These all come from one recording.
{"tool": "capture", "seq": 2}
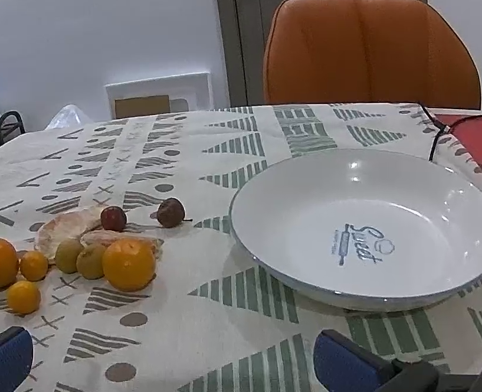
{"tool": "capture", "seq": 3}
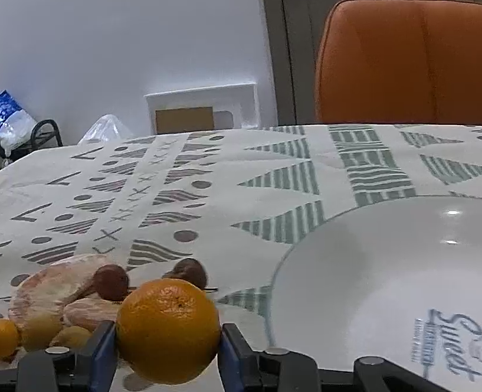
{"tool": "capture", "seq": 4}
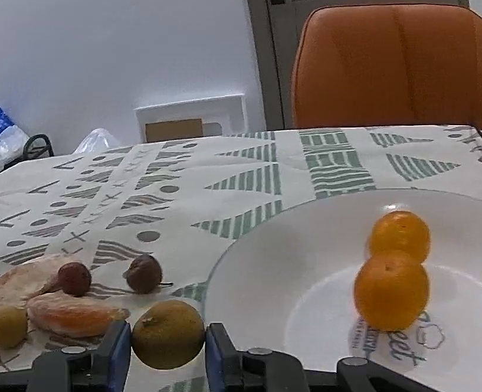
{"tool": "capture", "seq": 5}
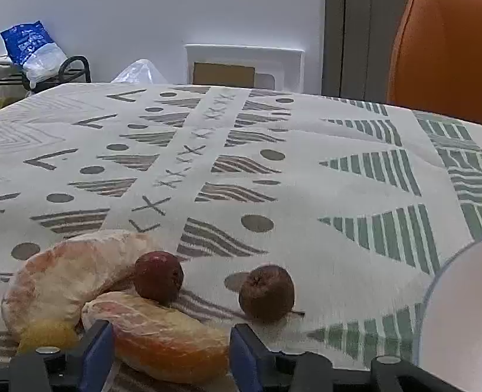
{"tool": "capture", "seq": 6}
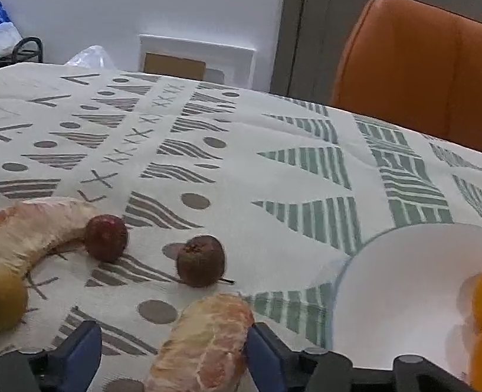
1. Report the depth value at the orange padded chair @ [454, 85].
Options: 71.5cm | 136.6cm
71.5cm
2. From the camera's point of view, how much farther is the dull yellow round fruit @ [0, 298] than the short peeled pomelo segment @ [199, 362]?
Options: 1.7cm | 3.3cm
3.3cm
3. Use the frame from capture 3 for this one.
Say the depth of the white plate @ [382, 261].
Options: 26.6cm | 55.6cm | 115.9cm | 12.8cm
26.6cm
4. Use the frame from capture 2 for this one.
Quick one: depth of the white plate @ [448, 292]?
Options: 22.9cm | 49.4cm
22.9cm
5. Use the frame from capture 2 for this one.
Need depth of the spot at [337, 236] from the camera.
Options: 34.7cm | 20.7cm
34.7cm
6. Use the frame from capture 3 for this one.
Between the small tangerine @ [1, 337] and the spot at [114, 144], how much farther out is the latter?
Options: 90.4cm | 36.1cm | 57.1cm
36.1cm
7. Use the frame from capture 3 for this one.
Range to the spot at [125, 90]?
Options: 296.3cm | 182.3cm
182.3cm
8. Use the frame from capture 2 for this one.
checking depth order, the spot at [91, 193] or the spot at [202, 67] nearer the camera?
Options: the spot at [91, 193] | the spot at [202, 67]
the spot at [91, 193]
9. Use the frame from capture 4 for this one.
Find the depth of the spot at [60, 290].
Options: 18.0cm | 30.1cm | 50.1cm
30.1cm
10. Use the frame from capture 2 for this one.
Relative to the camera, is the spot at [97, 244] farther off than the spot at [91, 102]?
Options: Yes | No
No
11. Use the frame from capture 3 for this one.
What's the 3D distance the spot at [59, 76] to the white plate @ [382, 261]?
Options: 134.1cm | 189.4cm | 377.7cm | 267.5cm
189.4cm
